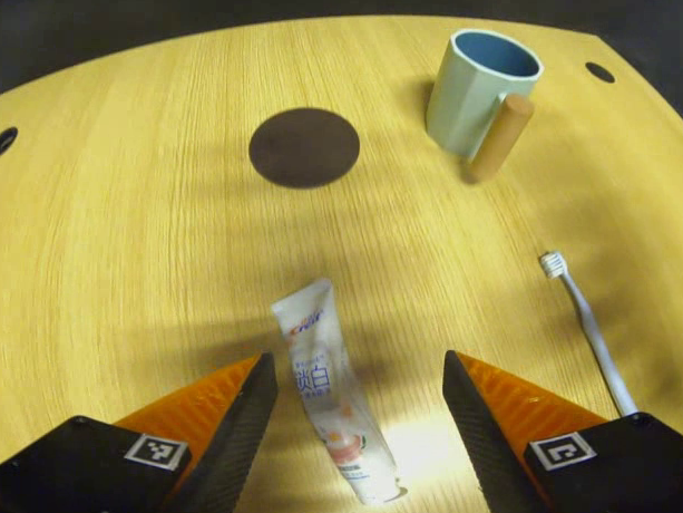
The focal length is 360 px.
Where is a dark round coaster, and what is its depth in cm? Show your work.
Pixel: (306, 136)
Opposite edges: (249, 148), (359, 148)
Apparent size = 359 − 249 = 110 px
True size ≈ 8.1 cm
Distance from the camera = focal length × true size / apparent size = 360 × 8.1 / 110 = 26.5 cm
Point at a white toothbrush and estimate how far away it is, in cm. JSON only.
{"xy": [554, 264], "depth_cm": 21.1}
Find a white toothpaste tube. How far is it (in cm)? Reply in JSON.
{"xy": [337, 407], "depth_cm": 14.9}
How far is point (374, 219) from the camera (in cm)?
22.7
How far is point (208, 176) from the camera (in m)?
0.23
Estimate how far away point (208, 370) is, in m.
0.17
